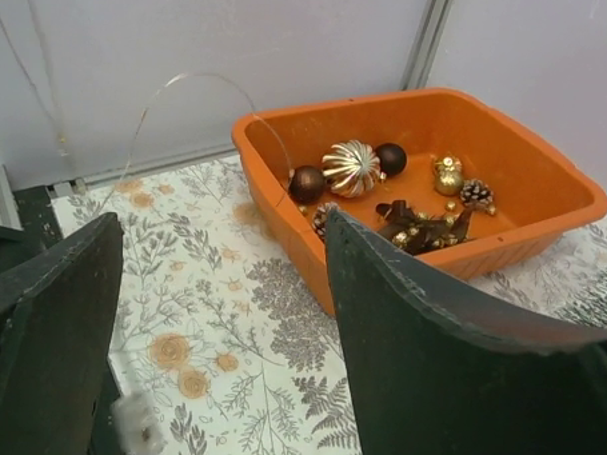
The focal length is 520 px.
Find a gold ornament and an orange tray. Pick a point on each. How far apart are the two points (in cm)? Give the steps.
Gold ornament: pixel (350, 166), depth ~ 65.9 cm
Orange tray: pixel (546, 199), depth ~ 64.0 cm
Offset across the image ~ 24.3 cm
Depth offset = 65.9 - 64.0 = 1.9 cm
Distance = sqrt(offset across the image**2 + depth offset**2) = sqrt(24.3**2 + 1.9**2) = 24.4 cm
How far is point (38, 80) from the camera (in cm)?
65.9
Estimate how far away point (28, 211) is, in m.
0.655
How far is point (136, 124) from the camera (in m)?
0.765
